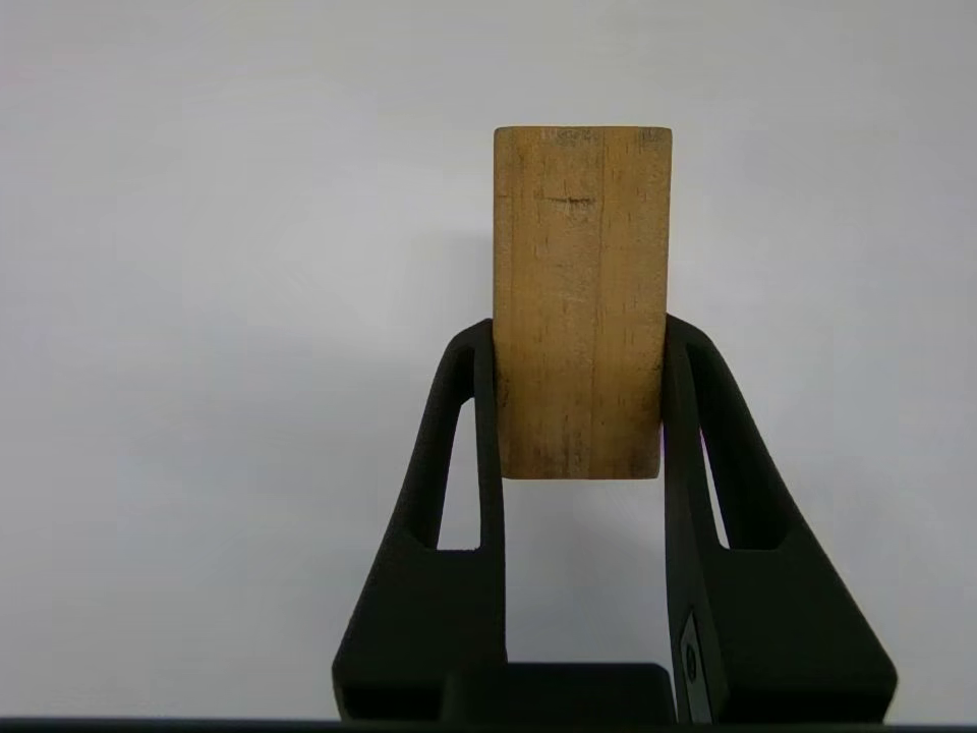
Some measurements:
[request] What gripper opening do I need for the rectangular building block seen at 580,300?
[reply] approximately 3.2cm
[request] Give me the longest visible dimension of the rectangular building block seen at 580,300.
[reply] approximately 6.5cm
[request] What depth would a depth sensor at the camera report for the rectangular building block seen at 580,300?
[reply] approximately 12.1cm
